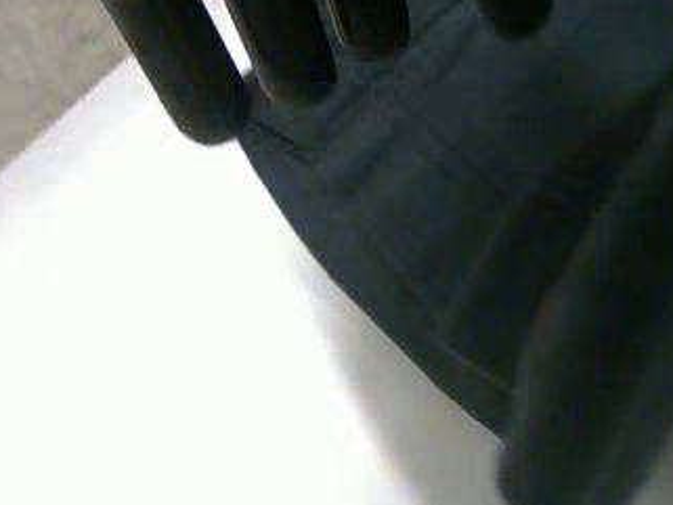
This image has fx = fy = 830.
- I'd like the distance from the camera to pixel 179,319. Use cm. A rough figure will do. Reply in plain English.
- About 37 centimeters from the camera.
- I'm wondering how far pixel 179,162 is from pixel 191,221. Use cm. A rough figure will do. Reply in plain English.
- It comes to 6 centimeters.
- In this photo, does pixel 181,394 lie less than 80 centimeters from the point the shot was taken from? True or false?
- true
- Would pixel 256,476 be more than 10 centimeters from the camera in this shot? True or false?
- true
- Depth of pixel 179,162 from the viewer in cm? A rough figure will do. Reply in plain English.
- About 47 centimeters.
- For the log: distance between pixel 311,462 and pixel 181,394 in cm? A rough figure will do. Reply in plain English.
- It's about 8 centimeters.
